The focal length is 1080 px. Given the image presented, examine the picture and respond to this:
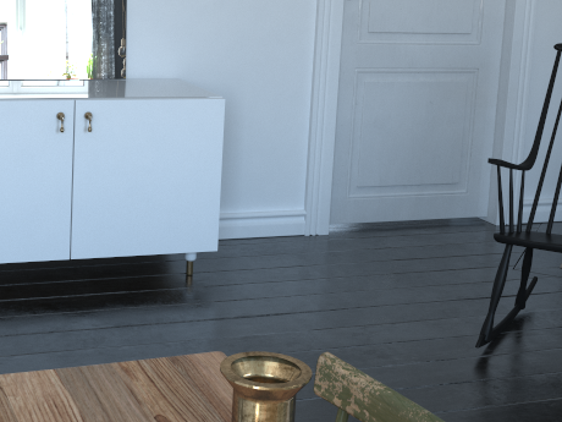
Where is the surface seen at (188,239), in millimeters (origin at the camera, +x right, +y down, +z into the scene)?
(-363, 110, 4245)

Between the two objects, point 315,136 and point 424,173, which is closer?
point 315,136

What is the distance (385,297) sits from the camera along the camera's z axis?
4.29 metres

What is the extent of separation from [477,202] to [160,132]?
6.72 ft

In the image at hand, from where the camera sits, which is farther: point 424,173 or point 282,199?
point 424,173

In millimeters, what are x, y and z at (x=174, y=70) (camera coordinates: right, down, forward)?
(-462, -609, 4632)

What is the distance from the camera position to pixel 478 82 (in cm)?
537

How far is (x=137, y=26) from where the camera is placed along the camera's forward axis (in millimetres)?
4513

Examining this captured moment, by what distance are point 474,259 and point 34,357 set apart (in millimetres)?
2194

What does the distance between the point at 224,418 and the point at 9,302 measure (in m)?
2.61

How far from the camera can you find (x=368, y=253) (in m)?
4.86

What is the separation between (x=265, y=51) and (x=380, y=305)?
4.23 feet

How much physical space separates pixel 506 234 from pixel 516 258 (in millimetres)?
1175

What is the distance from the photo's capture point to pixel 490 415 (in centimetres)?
332

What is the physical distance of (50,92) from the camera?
27.0 feet

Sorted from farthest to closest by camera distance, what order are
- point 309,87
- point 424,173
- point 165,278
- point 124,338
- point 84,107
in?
1. point 424,173
2. point 309,87
3. point 165,278
4. point 84,107
5. point 124,338

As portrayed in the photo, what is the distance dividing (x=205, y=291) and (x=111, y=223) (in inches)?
17.7

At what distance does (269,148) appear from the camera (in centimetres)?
492

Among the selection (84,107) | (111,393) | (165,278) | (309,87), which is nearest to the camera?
(111,393)

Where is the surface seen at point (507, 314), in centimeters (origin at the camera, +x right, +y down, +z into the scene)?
(81, 37, 408)

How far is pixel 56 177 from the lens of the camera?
13.0 ft

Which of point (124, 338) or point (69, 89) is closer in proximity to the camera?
point (124, 338)

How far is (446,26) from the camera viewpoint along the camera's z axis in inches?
205
